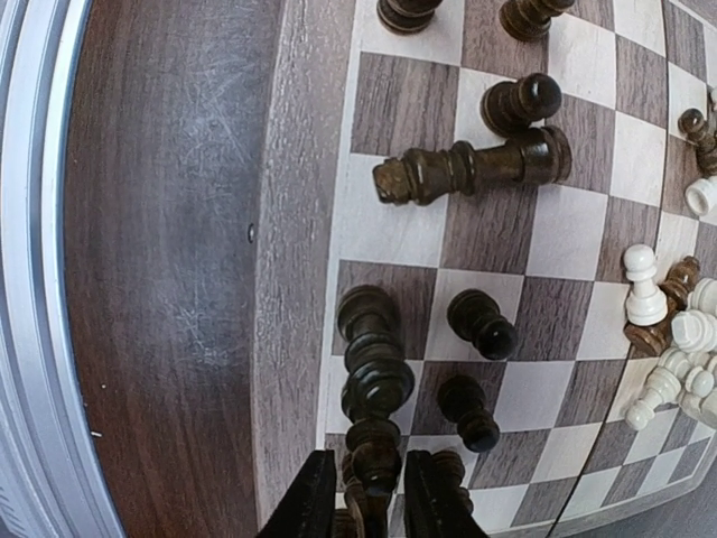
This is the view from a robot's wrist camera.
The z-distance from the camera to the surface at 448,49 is 3.9 in.
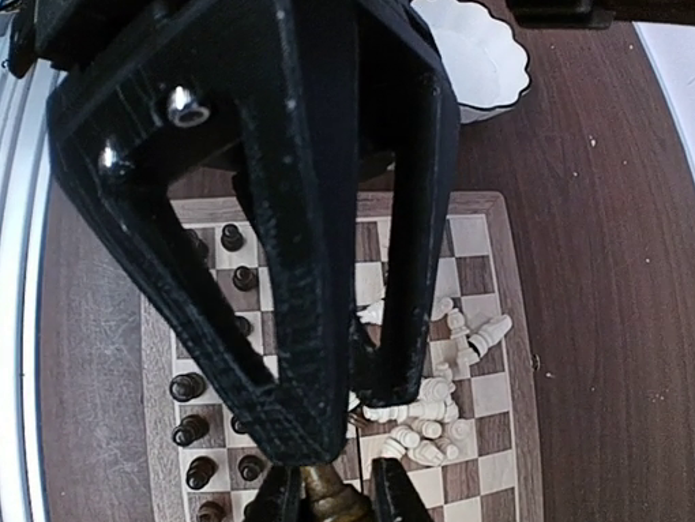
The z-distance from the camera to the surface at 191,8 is 2.3 in.
